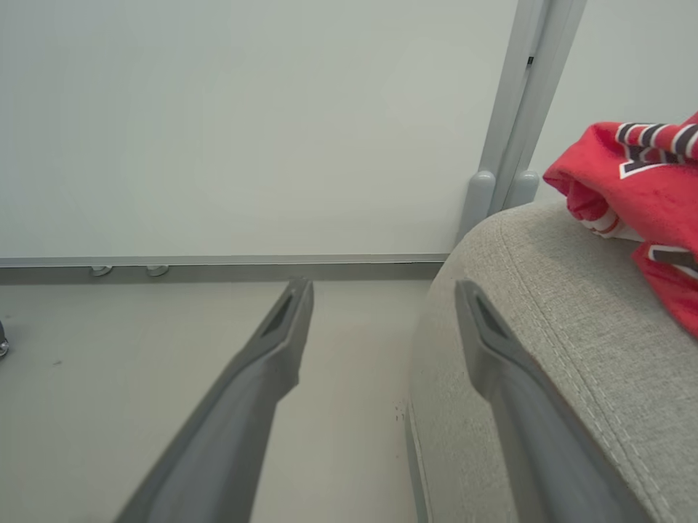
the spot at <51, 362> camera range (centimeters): 50.4
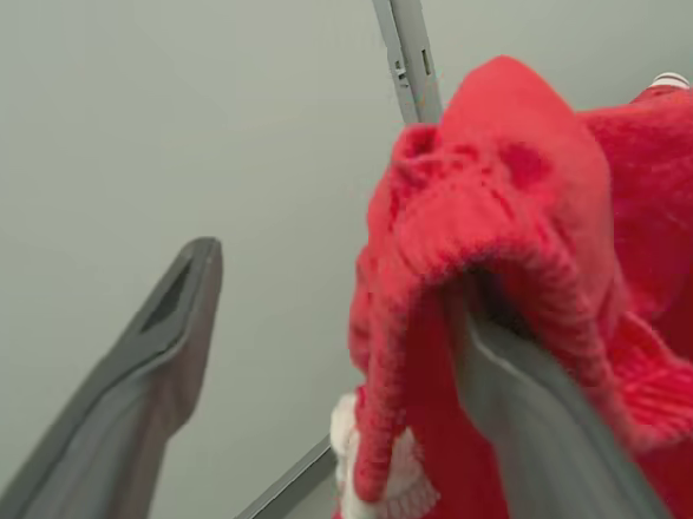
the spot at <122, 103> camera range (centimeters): 49.3
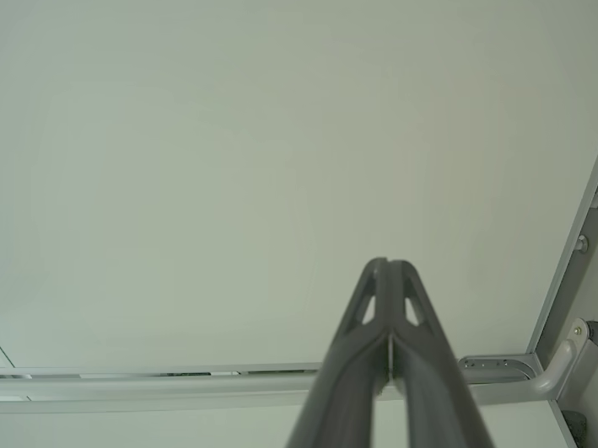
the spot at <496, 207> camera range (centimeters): 63.5
